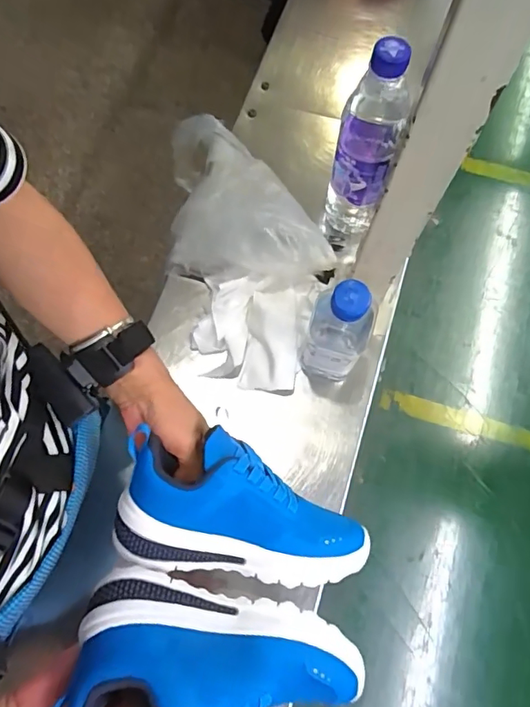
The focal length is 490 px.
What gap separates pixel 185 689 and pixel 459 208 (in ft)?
1.971

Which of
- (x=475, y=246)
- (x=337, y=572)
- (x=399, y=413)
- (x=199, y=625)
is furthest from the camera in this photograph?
(x=475, y=246)

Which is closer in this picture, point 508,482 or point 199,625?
point 199,625

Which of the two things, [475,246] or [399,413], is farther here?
[475,246]

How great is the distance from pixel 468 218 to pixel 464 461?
0.312m

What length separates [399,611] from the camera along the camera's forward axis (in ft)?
1.609

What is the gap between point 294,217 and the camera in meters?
0.510

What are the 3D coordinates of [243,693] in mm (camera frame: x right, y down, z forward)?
(-13, 217, 311)

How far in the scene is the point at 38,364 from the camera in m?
0.393

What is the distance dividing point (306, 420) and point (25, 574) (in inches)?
11.36

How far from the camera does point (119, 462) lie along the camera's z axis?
1.683 feet

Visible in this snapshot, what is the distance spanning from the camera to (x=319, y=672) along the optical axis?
1.073 feet

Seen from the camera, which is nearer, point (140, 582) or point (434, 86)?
point (434, 86)

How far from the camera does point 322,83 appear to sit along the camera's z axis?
710 mm

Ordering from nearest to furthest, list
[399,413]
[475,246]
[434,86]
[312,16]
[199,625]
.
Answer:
[434,86]
[199,625]
[399,413]
[475,246]
[312,16]

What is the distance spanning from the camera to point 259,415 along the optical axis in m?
0.531

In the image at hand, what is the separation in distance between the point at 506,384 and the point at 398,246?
0.884 feet

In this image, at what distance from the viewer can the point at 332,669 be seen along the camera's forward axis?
33.2 centimetres

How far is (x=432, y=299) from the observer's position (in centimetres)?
59.8

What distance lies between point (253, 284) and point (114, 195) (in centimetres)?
108.1

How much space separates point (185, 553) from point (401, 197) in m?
0.306

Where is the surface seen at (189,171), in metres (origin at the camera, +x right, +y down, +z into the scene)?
(-0.120, -0.290, 0.778)

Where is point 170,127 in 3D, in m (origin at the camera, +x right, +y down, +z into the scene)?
(-0.276, -0.662, 1.429)
